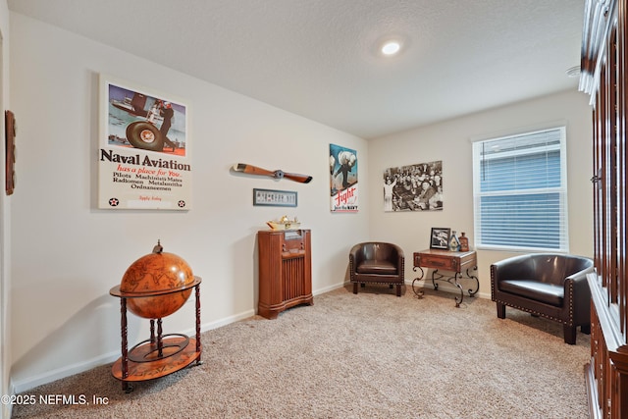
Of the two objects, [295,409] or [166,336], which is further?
[166,336]

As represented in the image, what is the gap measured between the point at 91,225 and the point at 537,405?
3551 mm

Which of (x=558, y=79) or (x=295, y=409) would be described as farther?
(x=558, y=79)

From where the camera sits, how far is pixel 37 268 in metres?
2.05

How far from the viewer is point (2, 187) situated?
1569 millimetres

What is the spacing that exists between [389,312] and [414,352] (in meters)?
0.99

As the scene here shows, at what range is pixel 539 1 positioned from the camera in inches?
75.5

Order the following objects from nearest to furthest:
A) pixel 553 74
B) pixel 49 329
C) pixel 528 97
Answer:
pixel 49 329 → pixel 553 74 → pixel 528 97

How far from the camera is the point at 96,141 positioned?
2.31 meters

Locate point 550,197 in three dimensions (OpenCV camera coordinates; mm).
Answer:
(3086, -153, 3512)

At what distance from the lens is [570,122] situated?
131 inches

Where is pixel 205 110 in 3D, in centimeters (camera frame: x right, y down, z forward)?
(-122, -111, 303)

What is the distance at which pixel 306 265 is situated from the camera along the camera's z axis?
3.68 metres

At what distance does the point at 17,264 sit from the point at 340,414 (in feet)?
8.24

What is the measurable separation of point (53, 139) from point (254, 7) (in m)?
1.88

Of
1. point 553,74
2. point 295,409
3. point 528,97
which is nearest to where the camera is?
point 295,409

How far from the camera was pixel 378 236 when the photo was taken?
521 centimetres

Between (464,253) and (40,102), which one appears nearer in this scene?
(40,102)

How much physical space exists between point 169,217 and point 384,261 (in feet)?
10.8

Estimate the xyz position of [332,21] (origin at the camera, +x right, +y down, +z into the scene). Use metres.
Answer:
(0.14, -1.47, 2.11)

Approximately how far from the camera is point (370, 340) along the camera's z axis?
8.80ft

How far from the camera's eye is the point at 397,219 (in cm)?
491

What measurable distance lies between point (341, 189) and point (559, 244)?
3064mm
